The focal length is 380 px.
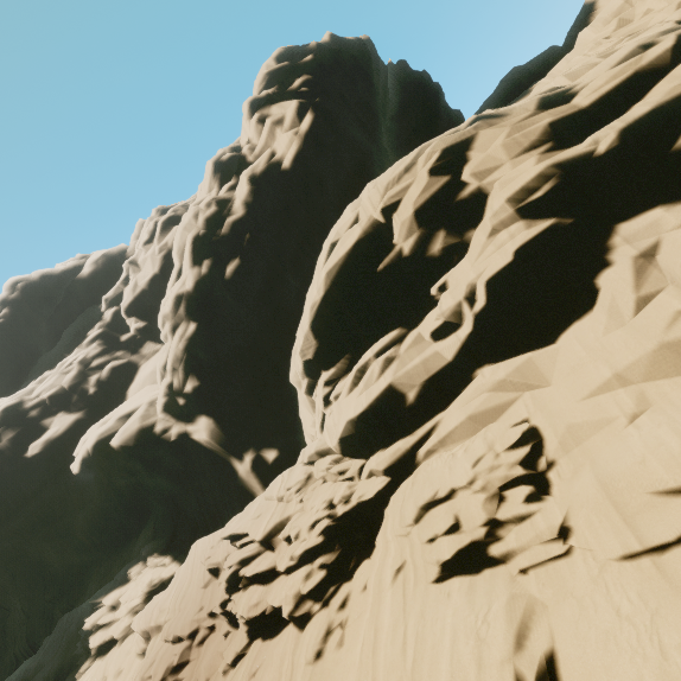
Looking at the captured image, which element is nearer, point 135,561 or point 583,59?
point 583,59

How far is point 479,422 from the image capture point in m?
12.2

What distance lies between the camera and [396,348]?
15.3 metres

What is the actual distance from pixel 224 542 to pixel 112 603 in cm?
1863

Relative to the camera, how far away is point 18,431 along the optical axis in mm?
45464

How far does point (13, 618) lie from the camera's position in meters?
40.3

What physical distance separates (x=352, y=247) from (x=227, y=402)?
22359 mm

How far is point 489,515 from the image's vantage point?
9.70 m

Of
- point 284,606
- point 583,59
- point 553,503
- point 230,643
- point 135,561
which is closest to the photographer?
point 553,503

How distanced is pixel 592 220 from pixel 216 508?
104 ft

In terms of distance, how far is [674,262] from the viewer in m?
9.46

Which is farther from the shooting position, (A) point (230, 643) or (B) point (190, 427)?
(B) point (190, 427)

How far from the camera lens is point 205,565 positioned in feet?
63.4

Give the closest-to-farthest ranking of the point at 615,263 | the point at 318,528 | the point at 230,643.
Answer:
the point at 615,263
the point at 318,528
the point at 230,643

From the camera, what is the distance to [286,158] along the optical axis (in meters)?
32.7

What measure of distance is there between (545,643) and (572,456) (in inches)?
169

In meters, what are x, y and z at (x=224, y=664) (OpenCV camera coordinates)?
(-4.14, 11.64, 13.48)

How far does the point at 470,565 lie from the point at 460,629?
1.77 meters

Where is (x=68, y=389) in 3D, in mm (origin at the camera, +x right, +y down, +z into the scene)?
(-34690, 6308, 49016)

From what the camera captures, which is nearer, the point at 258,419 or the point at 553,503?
the point at 553,503

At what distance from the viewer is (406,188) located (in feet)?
52.2

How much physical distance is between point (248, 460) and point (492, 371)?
21.5 meters

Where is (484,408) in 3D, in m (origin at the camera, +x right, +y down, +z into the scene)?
(4.70, 2.22, 12.23)
